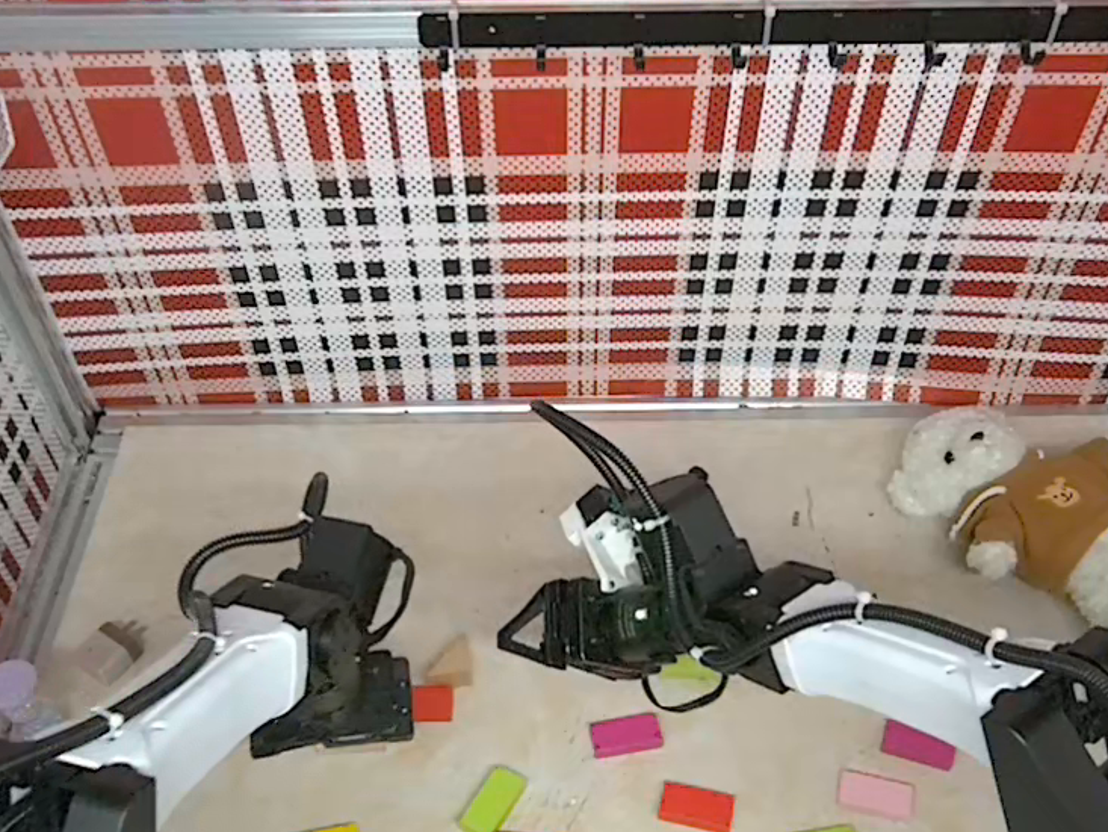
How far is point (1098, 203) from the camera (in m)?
1.08
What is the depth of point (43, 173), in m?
1.04
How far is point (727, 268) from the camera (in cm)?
115.8
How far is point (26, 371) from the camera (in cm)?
117.2
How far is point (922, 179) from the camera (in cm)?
106.9
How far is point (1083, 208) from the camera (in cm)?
108.9
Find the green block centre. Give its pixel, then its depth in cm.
(498, 794), 94.1 cm
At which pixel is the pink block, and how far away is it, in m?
(877, 796), 0.946 m
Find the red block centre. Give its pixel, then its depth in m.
(677, 804), 0.939 m
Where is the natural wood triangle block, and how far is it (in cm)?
(455, 661), 101.2 cm
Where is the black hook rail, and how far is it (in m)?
(637, 38), 0.901 m
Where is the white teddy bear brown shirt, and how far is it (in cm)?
(1061, 524), 103.0 cm
